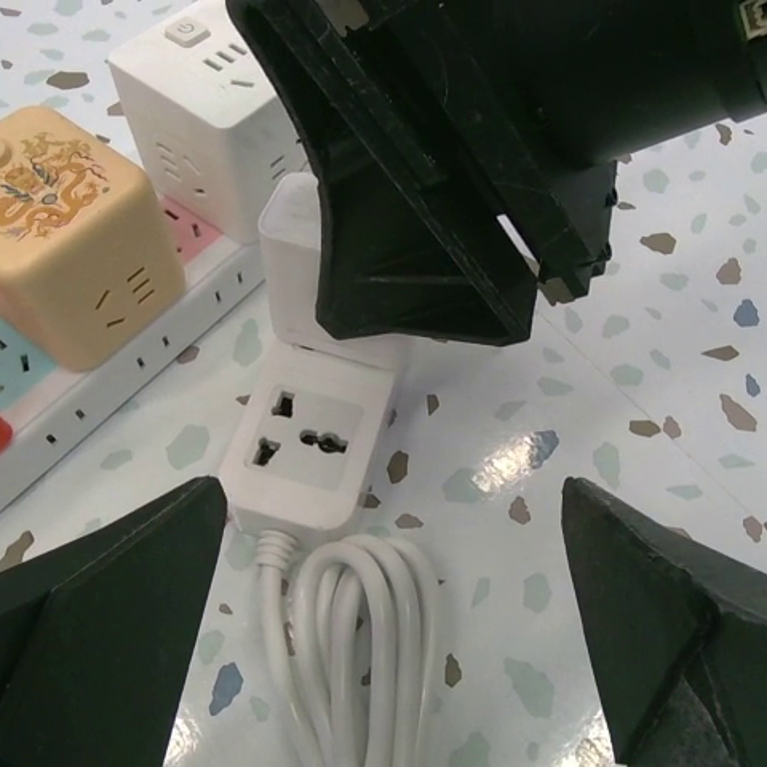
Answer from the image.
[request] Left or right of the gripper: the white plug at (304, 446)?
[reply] Hmm, left.
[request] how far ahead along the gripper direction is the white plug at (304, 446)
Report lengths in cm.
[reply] 4.9 centimeters or so.
